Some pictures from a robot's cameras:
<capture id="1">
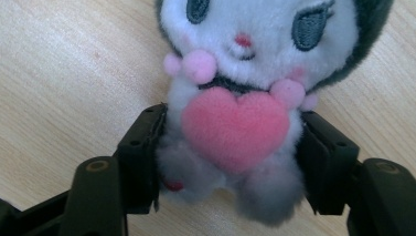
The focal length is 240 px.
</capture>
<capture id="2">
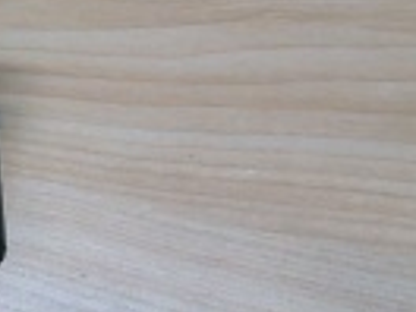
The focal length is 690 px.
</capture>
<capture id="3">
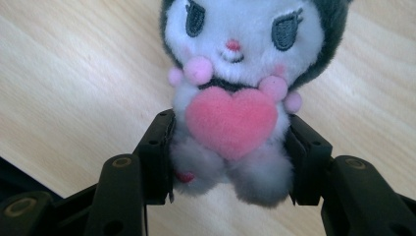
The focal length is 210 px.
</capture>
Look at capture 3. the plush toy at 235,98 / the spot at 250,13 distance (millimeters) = 27
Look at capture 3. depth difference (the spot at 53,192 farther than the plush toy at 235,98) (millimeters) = 100
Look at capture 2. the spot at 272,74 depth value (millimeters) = 201
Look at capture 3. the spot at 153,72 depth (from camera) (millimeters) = 155
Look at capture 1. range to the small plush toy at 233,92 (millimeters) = 66
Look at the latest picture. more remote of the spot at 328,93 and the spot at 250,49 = spot at 328,93
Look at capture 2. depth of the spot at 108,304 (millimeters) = 148
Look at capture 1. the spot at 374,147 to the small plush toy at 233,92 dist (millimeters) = 99
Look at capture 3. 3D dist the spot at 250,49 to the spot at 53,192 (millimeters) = 191
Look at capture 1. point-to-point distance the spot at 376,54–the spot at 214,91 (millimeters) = 92
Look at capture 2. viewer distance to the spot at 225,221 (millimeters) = 163
